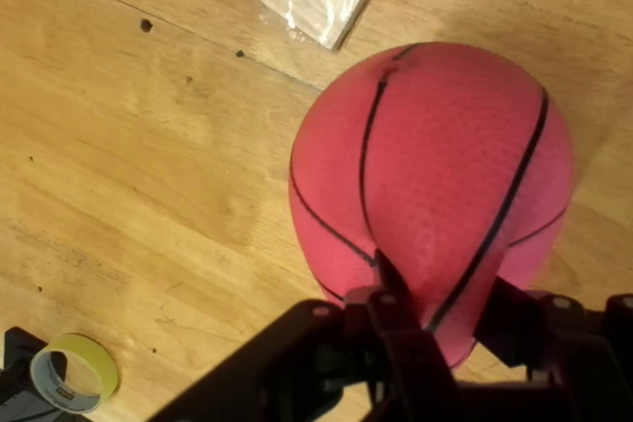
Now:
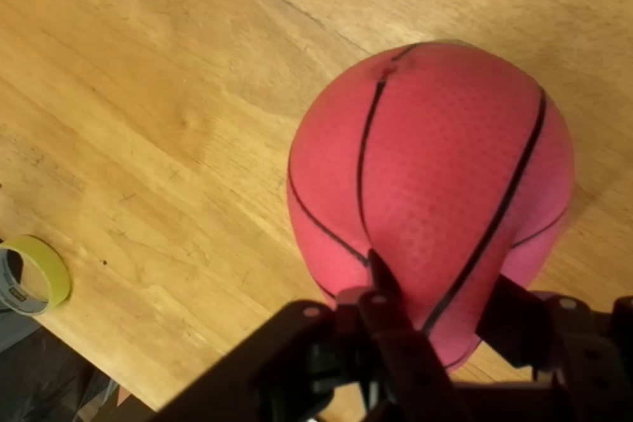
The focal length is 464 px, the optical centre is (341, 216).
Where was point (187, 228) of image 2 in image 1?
[239, 308]
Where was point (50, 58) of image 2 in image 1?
[90, 164]
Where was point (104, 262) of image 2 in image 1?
[154, 350]
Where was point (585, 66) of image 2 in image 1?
[613, 121]
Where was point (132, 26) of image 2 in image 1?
[171, 128]
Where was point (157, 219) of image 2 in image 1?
[207, 303]
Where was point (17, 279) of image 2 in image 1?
[62, 378]
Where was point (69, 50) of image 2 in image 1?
[108, 156]
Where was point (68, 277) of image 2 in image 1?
[116, 369]
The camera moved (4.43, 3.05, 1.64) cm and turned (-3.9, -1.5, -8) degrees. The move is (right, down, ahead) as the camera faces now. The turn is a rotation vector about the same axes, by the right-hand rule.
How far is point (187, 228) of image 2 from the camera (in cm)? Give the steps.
Match in image 1: (239, 308)
Lens distortion: small
Without the rotation = (239, 308) rotated by (3.9, 1.5, 8) degrees = (243, 261)
Shift in x = 243 - 187 = 56 px
Pixels from centre = 243 - 341 = -98 px
Depth = (focal length · move right - pixels from centre · move ahead) / shift = (464 · 4.43 - (-98) · 1.64) / 56 = (2055.52 - (-160.72)) / 56 = 2216.24 / 56 = 39.6 cm
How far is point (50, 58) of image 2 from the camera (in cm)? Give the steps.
Match in image 1: (90, 164)
Lens distortion: small
Without the rotation = (90, 164) rotated by (3.9, 1.5, 8) degrees = (114, 99)
Shift in x = 114 - 50 = 64 px
Pixels from centre = 114 - 341 = -227 px
Depth = (focal length · move right - pixels from centre · move ahead) / shift = (464 · 4.43 - (-227) · 1.64) / 64 = (2055.52 - (-372.28)) / 64 = 2427.8 / 64 = 37.9 cm
